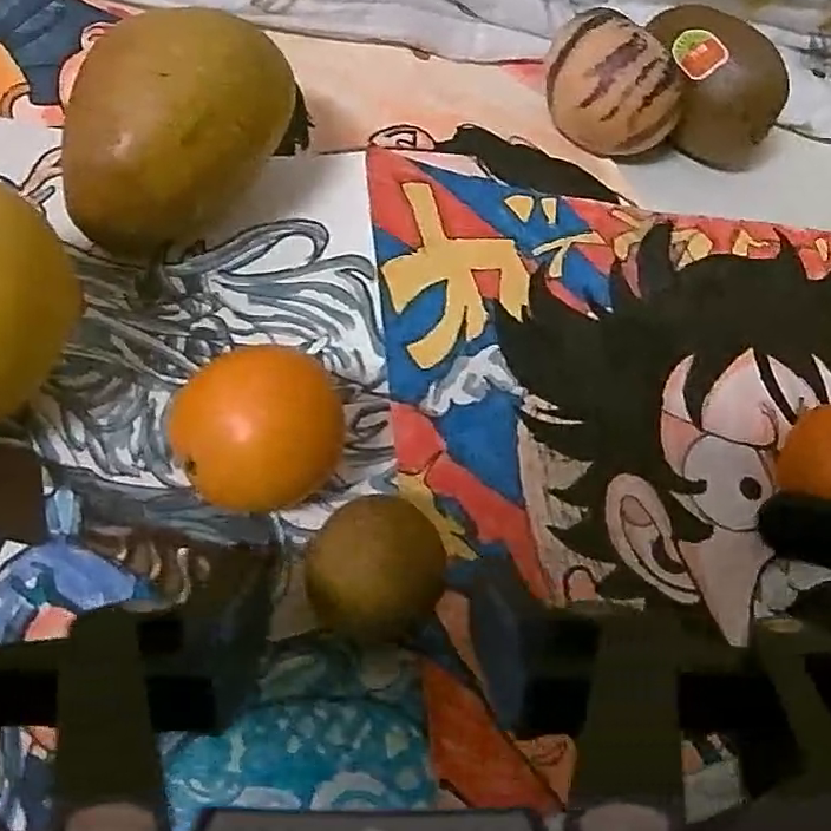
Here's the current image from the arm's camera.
**Which object has the greater depth, the brownish mango-shaped fruit at pixel (176, 126) or the small brown fruit at pixel (374, 571)?**
The brownish mango-shaped fruit.

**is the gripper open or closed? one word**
Open

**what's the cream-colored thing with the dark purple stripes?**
It looks like a striped fruit, probably a pepino melon.

**The small brown fruit at pixel (374, 571) width? Round it. Say it as you would aloud.**
Three centimetres.

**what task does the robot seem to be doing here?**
Picking up fruit

